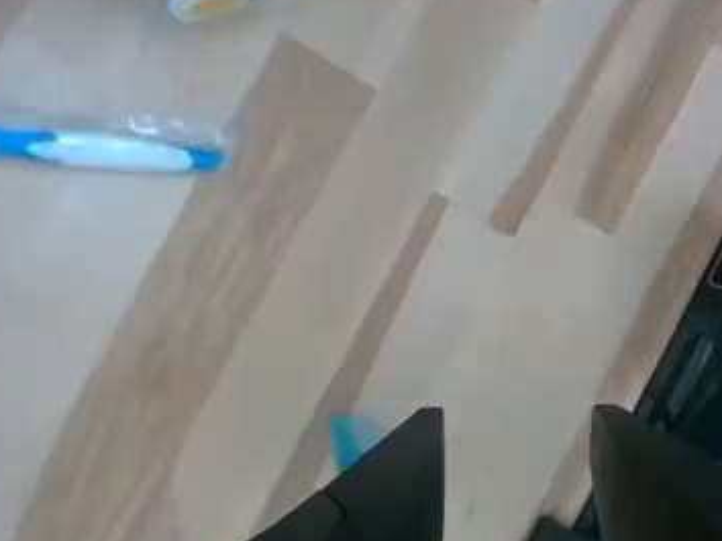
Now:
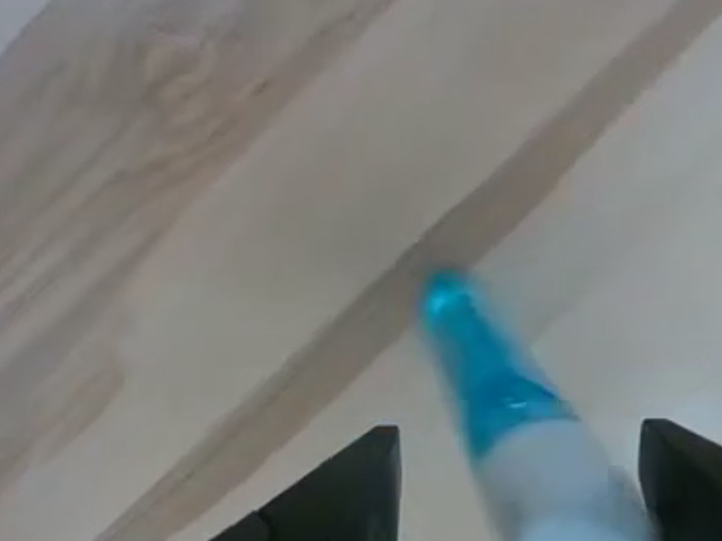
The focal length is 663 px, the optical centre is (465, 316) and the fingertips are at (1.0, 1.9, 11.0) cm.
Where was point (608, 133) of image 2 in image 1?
[397, 318]
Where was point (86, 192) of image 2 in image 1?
[137, 442]
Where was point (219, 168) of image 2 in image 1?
[201, 403]
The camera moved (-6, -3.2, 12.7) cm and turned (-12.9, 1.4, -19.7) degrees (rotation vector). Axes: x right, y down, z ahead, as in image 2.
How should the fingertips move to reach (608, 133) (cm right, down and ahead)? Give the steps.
In image 1: (397, 318)
Lens distortion: small
Without the rotation = (397, 318) rotated by (12.9, -1.4, 19.7) degrees = (408, 142)
Shift in x = 408 - 608 = -200 px
Pixels from centre = 408 - 465 = -57 px
Depth = (focal length × move right - pixels from centre × move ahead) / shift = (663 × (-6) - (-57) × 12.7) / (-200) = (-3978 - (-723.9)) / (-200) = -3254.1 / (-200) = 16.3 cm
Right of the camera = (x - centre x) × depth / focal length = (608 - 465) × 16.3 / 663 = 3.5 cm
Down from the camera = (y - centre y) × depth / focal length = (133 - 316) × 16.3 / 663 = -4.5 cm
Offset = (right, down, depth) - fingertips = (3.5, -4.5, 16.3) - (1.0, 1.9, 11.0) = (2.5, -6.4, 5.3) cm
Between the fingers? no
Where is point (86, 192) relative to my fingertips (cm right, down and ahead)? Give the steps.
In image 1: (137, 442)
Lens distortion: small, but there's too little parallax to triangulate reliably
Depth by eye ≈ 14.6 cm
Right of the camera = (x - centre x) × depth / focal length = (86 - 465) × 14.6 / 663 = -8.3 cm
Down from the camera = (y - centre y) × depth / focal length = (192 - 316) × 14.6 / 663 = -2.7 cm
Offset = (right, down, depth) - fingertips = (-8.3, -2.7, 14.6) - (1.0, 1.9, 11.0) = (-9.3, -4.6, 3.6) cm
Between the fingers? no
